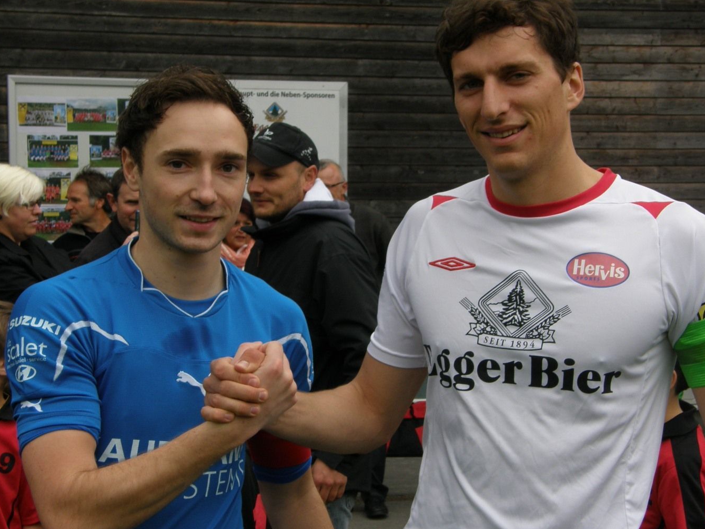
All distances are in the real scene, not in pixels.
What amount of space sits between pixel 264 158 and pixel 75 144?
4979 mm

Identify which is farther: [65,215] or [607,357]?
[65,215]

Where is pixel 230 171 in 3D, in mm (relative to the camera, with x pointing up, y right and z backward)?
(218, -288, -2070)

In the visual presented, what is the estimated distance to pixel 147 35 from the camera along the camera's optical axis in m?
9.06

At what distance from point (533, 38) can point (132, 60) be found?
766 centimetres

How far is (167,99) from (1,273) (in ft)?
9.64

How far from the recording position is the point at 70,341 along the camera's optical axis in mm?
1800

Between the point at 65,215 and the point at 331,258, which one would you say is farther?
the point at 65,215

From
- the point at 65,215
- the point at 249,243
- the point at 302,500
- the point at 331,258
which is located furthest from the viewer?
the point at 65,215

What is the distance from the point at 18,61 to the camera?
28.9 ft

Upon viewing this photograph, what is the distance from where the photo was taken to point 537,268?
200cm

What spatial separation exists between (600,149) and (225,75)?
4.39 m

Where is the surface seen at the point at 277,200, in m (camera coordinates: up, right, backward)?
(0.29, -0.34, -3.99)

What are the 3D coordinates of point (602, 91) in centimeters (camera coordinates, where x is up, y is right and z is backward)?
(199, 288, -1020)

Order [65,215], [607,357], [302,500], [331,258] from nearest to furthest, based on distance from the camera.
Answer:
[607,357]
[302,500]
[331,258]
[65,215]

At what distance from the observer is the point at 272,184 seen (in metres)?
4.00

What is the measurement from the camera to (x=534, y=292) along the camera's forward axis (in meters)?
1.98

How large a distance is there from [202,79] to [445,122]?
795cm

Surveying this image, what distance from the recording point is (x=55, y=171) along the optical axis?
845cm

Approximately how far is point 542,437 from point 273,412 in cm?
59

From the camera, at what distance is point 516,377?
77.4 inches

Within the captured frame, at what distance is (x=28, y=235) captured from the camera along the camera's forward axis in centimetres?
491

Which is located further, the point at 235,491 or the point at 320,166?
the point at 320,166
